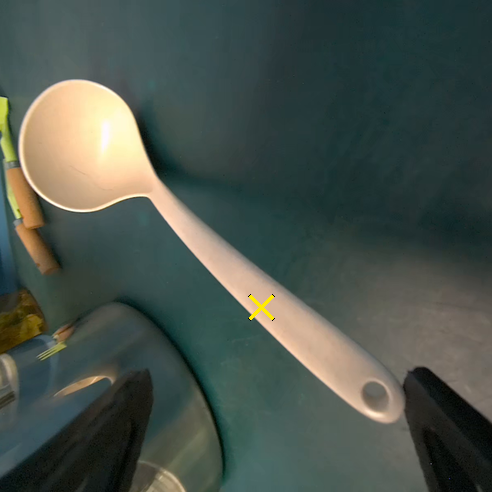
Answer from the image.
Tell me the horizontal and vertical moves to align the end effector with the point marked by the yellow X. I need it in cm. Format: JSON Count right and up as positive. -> {"right_cm": -0.4, "up_cm": 0.7}
